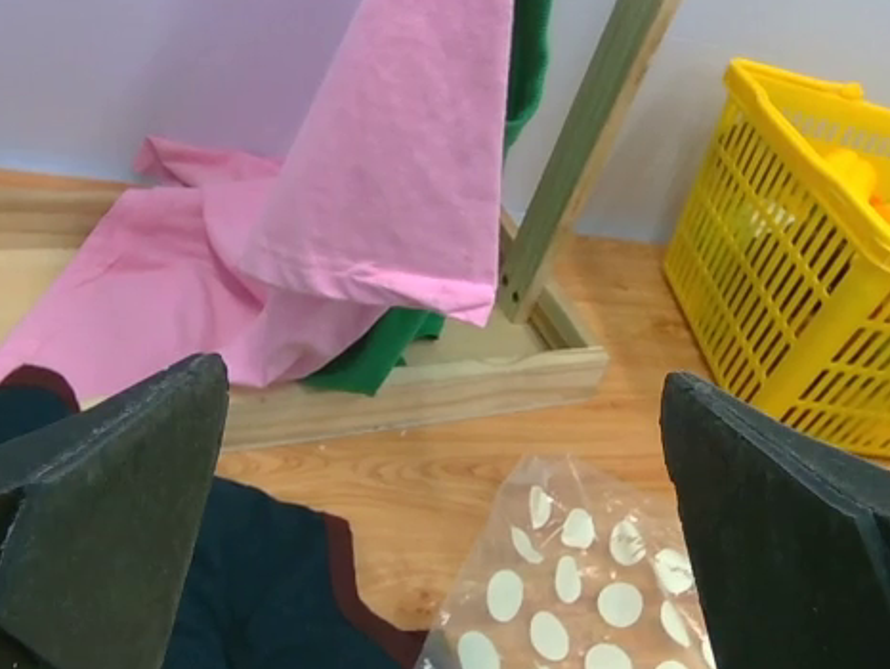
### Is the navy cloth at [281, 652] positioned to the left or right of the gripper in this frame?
Left

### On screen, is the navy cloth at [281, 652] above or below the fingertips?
Below

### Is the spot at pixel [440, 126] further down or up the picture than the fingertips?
Up

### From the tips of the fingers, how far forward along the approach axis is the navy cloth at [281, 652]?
20mm

